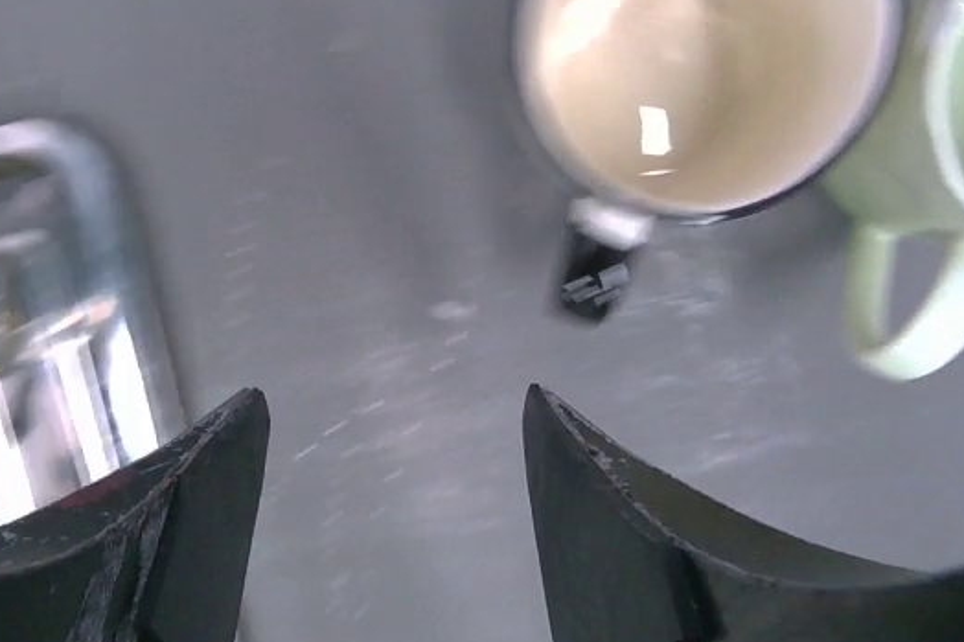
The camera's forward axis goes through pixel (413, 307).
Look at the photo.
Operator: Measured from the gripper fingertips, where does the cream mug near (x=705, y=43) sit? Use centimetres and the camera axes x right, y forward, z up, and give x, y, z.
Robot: (10.4, 9.8, 11.1)
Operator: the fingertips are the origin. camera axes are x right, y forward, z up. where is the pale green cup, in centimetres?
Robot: (12.8, 2.6, 5.3)
